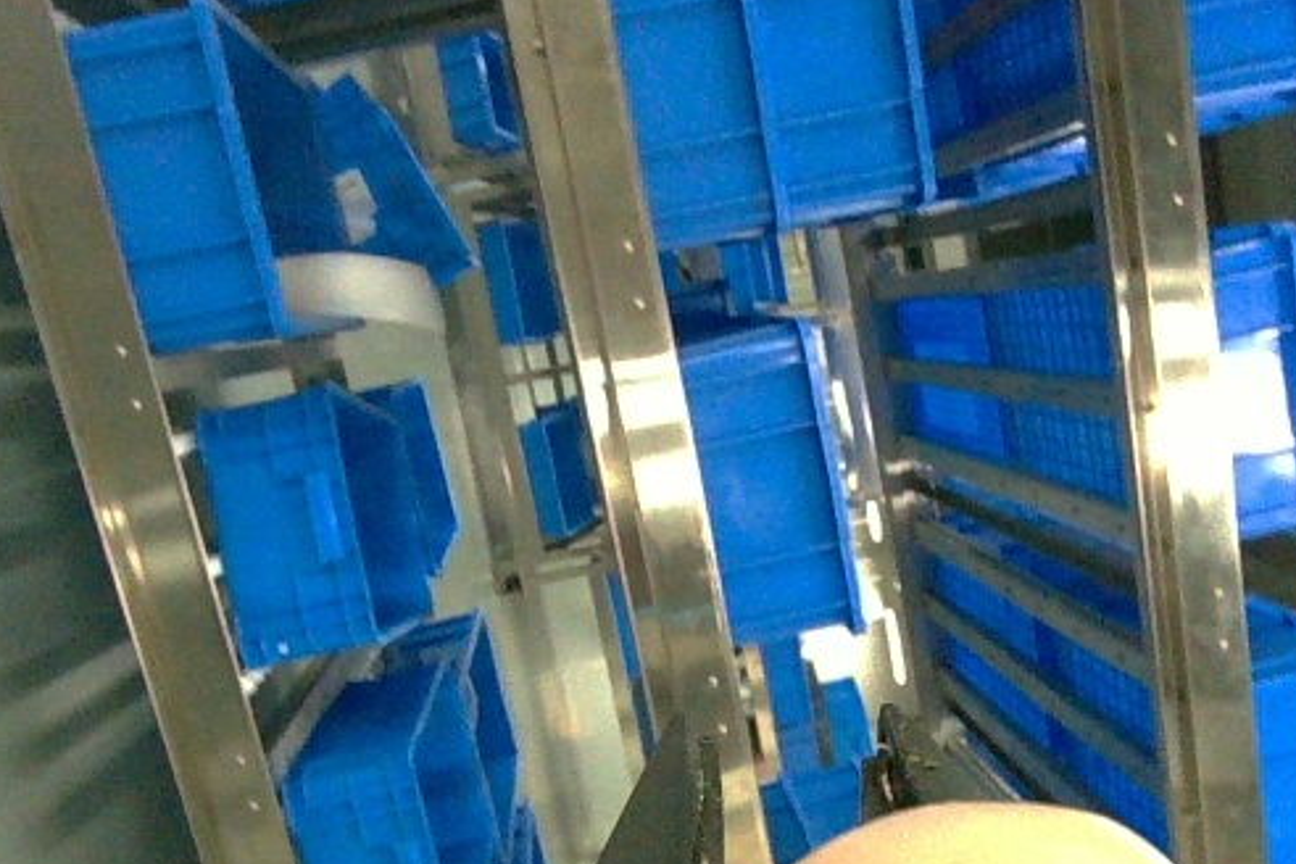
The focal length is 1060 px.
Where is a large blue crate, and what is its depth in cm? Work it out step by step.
Location: (206, 135)
Edge pixels: (175, 12), (263, 338)
Size in pixels = sqrt((263 - 175)**2 + (338 - 12)**2) = 338 px
Real size ~ 32.3 cm
Distance = focal length * real size / size in pixels = 1060 * 32.3 / 338 = 101.3 cm
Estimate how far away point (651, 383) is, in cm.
107.1
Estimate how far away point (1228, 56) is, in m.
1.128
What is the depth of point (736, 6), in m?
1.052
